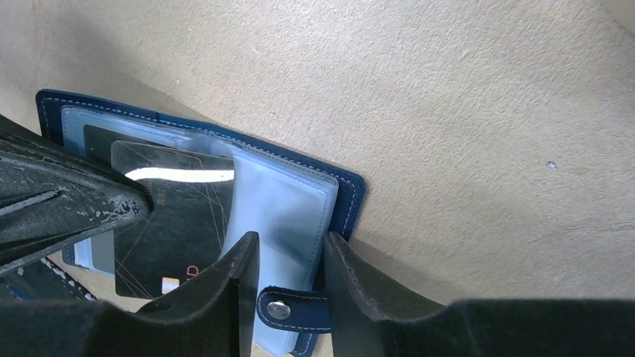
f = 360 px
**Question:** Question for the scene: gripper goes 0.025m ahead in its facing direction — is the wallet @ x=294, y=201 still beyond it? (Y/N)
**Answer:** N

